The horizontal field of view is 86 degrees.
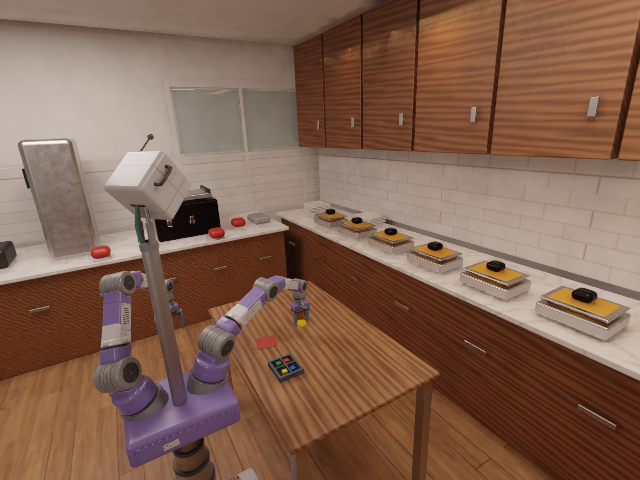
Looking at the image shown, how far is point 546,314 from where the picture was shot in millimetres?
1872

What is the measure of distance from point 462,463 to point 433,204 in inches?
82.78

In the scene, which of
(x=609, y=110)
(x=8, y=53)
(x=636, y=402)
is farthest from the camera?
(x=8, y=53)

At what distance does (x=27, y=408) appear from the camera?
2.628 metres

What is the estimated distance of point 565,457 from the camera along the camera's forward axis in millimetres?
1858

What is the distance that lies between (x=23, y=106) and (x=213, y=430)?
3788 mm

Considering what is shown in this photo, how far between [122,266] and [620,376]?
3614 mm

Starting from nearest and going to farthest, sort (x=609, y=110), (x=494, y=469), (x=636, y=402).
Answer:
(x=636, y=402), (x=609, y=110), (x=494, y=469)

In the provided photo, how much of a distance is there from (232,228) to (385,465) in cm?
279.0

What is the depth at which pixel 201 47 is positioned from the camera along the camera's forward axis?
3979 mm

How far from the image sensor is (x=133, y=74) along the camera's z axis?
3.714 meters

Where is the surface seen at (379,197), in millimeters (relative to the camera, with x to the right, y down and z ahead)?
(686, -490, 3980)

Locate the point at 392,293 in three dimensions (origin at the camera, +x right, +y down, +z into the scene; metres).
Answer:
(0.604, 0.446, 2.875)

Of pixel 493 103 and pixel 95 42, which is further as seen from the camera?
pixel 95 42

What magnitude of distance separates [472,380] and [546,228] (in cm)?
119.1

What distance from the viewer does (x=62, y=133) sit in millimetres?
3531

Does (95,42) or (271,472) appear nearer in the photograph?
(271,472)

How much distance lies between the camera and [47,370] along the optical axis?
3.054m

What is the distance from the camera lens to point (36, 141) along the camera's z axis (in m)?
2.868

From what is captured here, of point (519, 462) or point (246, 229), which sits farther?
point (246, 229)

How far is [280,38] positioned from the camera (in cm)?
416.8

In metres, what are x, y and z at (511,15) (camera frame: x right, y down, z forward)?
(1.163, -1.363, 2.094)

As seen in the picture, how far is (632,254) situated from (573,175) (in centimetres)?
58.2
